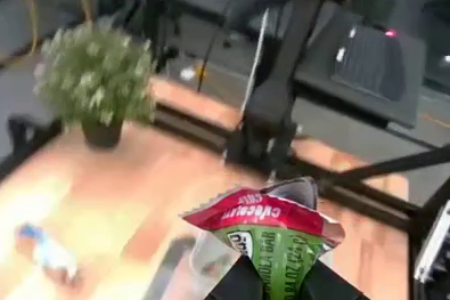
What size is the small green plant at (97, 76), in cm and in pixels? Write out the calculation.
Actual size ≈ 18.5 cm
Edges: (35, 76), (149, 76)
Size in pixels = 149 - 35 = 114 px
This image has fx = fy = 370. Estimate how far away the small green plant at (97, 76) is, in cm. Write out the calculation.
Distance = focal length · actual size / size in pixels = 370 · 18.5 / 114 = 60.0 cm
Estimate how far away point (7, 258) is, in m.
0.535
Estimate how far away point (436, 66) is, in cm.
331.7
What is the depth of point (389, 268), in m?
0.681
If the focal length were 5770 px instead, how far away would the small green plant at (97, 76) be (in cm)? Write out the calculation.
Distance = focal length · actual size / size in pixels = 5770 · 18.5 / 114 = 936.4 cm
